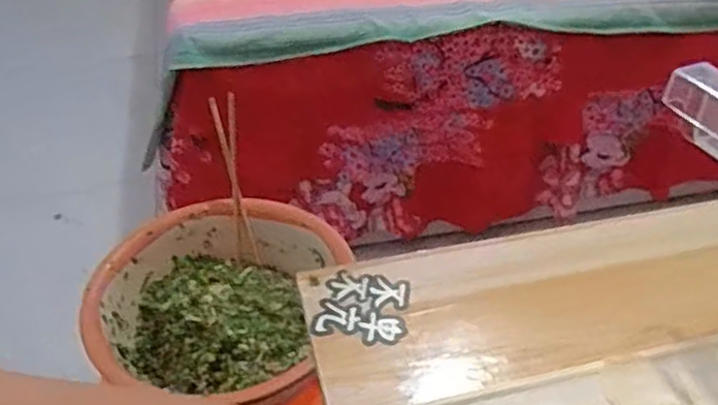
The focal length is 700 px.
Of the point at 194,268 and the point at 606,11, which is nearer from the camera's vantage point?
the point at 194,268

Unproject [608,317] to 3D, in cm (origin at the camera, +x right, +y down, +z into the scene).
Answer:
(20.5, 9.4, 57.2)

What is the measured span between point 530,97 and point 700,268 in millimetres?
654

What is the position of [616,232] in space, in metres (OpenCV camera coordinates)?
(0.242, 0.029, 0.654)

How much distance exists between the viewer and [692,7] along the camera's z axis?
117.6cm

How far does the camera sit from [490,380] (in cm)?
52.3

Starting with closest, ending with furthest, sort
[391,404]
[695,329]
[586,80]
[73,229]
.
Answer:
[391,404] < [695,329] < [586,80] < [73,229]

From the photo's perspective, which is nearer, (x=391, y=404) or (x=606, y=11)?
(x=391, y=404)

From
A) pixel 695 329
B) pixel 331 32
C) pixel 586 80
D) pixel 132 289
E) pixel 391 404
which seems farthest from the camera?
pixel 586 80

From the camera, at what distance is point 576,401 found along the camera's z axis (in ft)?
1.651

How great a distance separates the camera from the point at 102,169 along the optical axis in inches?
66.44

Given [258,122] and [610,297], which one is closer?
[610,297]

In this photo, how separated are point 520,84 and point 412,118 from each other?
0.196m

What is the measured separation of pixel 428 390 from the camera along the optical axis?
51.9 centimetres

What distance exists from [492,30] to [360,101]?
0.244 metres

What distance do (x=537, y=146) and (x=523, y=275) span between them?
28.85 inches

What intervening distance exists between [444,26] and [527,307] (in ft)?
2.142

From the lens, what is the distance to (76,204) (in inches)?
64.06

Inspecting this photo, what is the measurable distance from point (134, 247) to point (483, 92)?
2.142ft

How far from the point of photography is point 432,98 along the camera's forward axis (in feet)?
3.891

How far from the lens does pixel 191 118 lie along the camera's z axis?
113.0 cm

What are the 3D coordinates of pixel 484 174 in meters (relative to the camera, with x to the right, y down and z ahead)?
(0.233, -0.053, 1.292)

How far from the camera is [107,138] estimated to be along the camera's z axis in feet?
5.765
